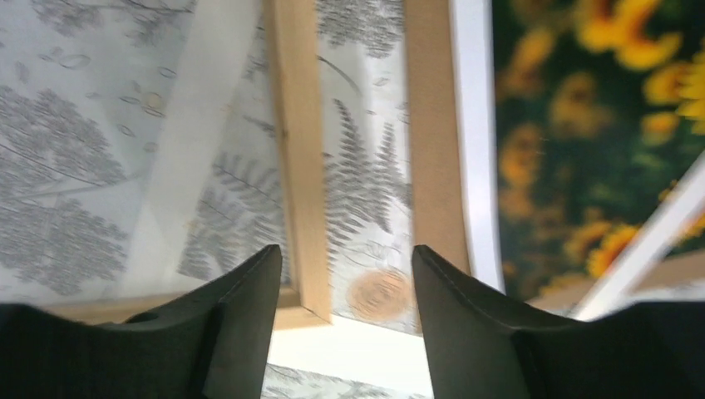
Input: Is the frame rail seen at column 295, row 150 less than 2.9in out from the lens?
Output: No.
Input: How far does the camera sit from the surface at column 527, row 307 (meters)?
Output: 0.083m.
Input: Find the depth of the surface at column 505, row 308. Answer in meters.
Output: 0.080m.
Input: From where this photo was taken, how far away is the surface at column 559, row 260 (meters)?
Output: 0.227m.
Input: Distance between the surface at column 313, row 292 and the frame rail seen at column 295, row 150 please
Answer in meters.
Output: 0.084m.
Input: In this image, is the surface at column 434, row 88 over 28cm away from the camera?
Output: No.
